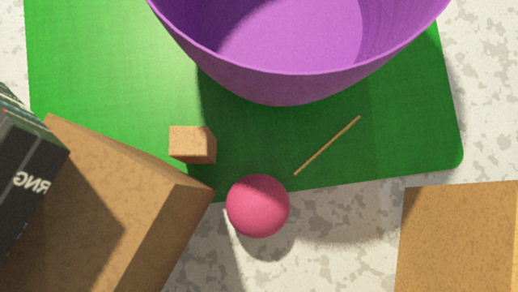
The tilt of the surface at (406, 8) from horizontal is 82°.
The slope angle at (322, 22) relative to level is 0°.
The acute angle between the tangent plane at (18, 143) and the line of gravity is 46°.
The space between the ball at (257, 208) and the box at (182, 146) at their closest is 2.3 cm.
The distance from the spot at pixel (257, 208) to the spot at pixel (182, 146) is 6.2 cm.
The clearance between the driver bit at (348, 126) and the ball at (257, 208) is 1.9 cm.
